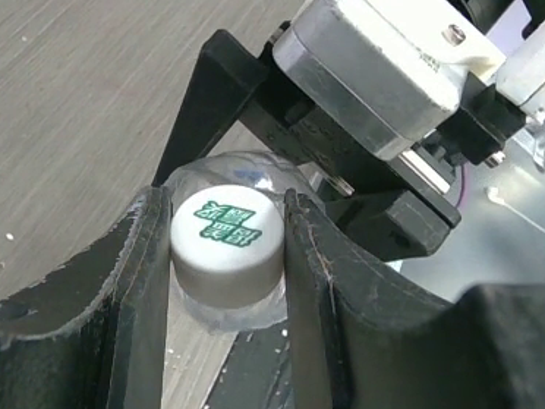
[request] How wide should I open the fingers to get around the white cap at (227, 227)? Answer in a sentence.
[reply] The estimated width of the white cap at (227, 227) is 0.019 m.
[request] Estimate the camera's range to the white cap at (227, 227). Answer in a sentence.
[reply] Looking through the camera, the white cap at (227, 227) is about 0.122 m away.
